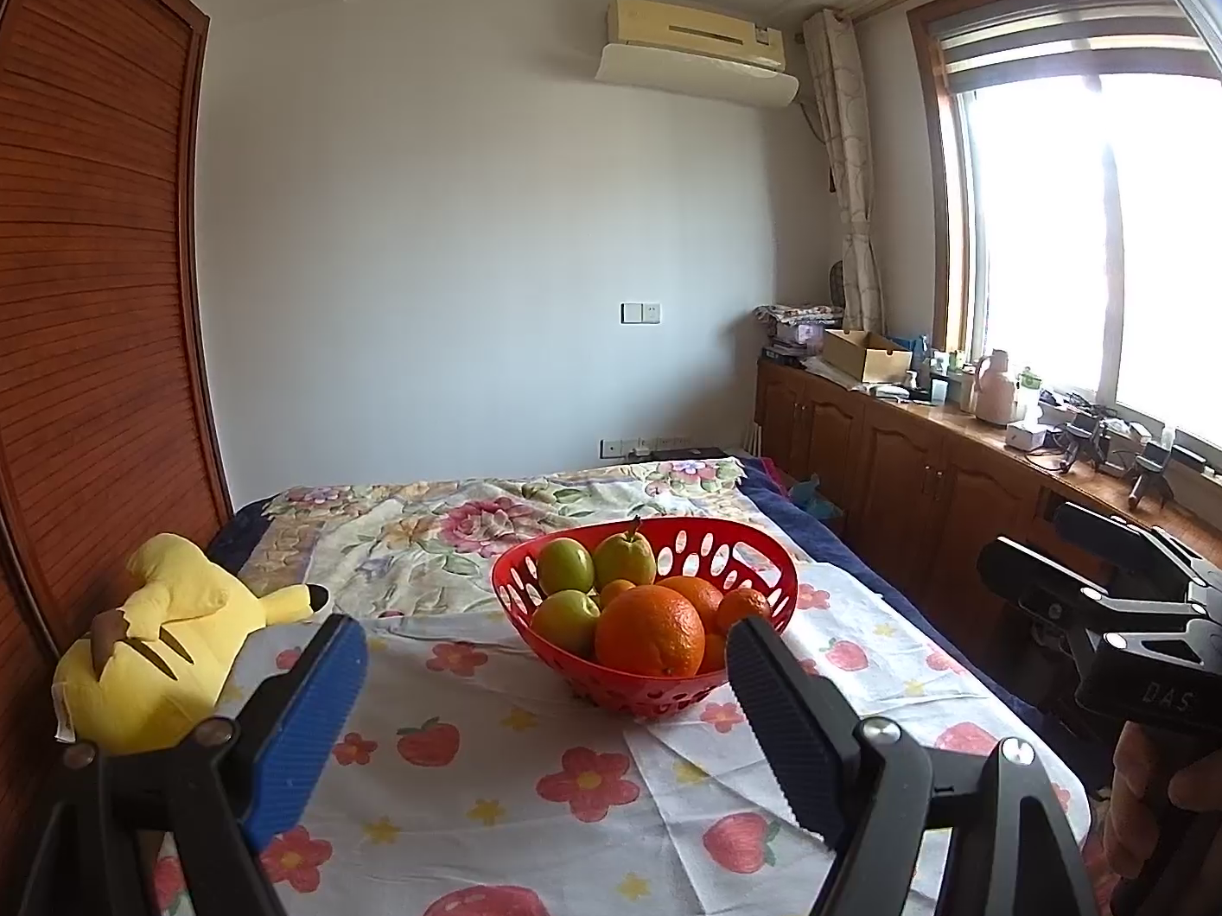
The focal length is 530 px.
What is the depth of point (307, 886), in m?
0.230
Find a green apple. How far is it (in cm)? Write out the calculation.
Pixel: (564, 562)
Endpoints: (537, 568), (593, 563)
Apparent span = √((593 - 537)² + (568 - 563)²) = 56 px
True span ≈ 4.8 cm
Depth = focal length × true span / apparent span = 530 × 4.8 / 56 = 45.4 cm
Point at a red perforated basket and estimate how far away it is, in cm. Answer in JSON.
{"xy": [733, 555], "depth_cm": 47.0}
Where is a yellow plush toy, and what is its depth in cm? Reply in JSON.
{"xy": [152, 668], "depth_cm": 46.8}
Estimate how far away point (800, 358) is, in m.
2.031
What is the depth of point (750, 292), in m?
2.185
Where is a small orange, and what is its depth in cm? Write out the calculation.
Pixel: (651, 629)
Endpoints: (596, 631), (704, 631)
Apparent span = 704 - 596 = 108 px
True span ≈ 7.3 cm
Depth = focal length × true span / apparent span = 530 × 7.3 / 108 = 35.8 cm
